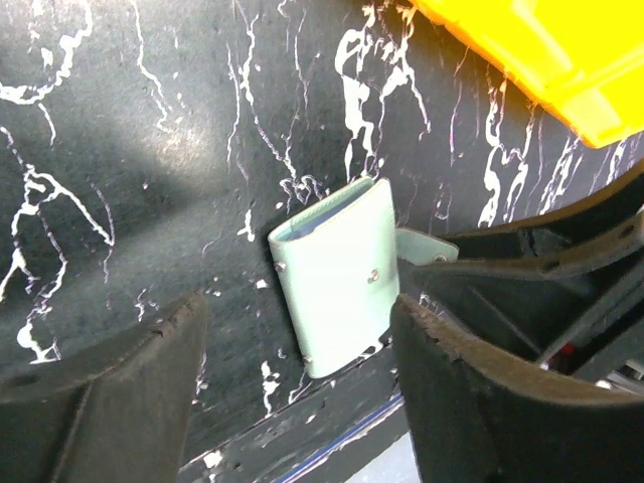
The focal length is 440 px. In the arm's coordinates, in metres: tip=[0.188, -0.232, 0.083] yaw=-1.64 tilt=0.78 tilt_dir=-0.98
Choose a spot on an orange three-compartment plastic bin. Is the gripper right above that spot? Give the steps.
Orange three-compartment plastic bin: pixel (605, 59)
Spot straight below the gripper: (204, 234)
Gap right in the image: about 0.230 m
Gap up in the image: about 0.073 m
Image right, in the arm's axes = (cos(yaw), sin(yaw)) = (cos(-1.64), sin(-1.64)) = (-0.069, -0.998)
Image up, in the arm's axes = (-sin(yaw), cos(yaw)) = (0.998, -0.069)
Move = gap right * image right + gap up * image up = 0.230 * (-0.069, -0.998) + 0.073 * (0.998, -0.069) = (0.057, -0.235) m
Goal = tip + move = (0.188, -0.232) + (0.057, -0.235) = (0.245, -0.467) m
Distance to move = sqrt(0.057^2 + (-0.235)^2) = 0.242 m
Lined up (within 0.02 m)? 0.242 >= 0.02, so no
